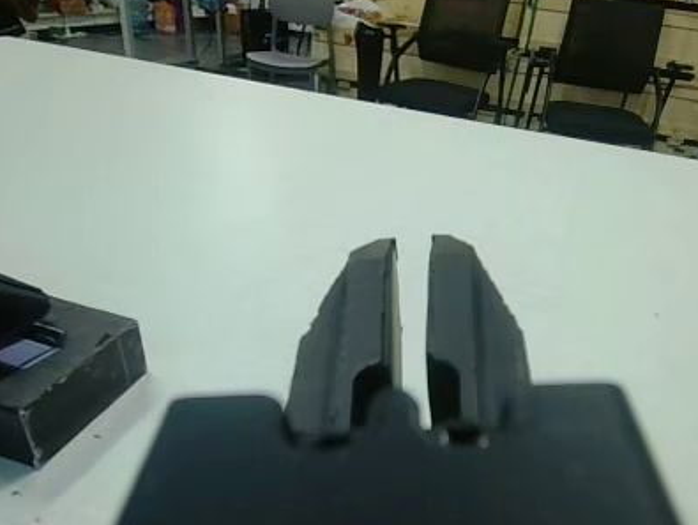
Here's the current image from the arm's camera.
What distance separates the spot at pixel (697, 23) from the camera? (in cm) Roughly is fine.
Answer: Depth: 216 cm.
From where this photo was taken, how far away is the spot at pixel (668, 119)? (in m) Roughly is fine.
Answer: Looks like 2.32 m.
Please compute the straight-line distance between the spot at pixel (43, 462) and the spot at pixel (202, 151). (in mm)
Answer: My estimate is 340 mm.
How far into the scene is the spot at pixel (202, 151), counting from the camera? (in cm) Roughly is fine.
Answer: 49 cm.
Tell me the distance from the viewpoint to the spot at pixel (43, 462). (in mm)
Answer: Somewhere near 190 mm.
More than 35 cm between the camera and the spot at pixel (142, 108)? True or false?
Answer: true
